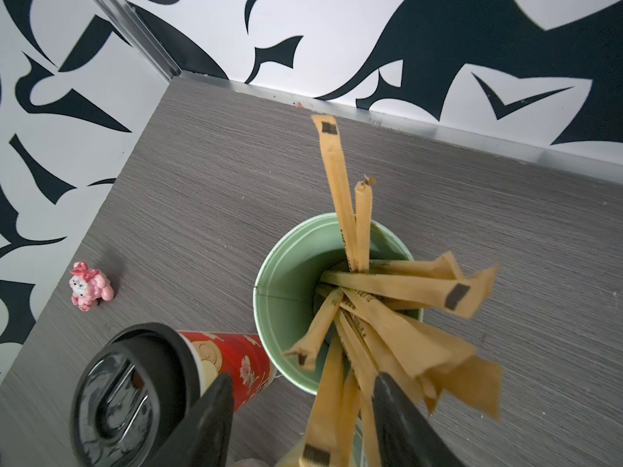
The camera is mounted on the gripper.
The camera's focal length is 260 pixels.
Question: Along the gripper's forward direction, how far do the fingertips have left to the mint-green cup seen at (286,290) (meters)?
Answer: 0.104 m

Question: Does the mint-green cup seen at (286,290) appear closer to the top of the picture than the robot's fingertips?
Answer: yes

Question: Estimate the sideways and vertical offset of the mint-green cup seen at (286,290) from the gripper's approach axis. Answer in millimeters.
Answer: left: 18 mm, down: 41 mm

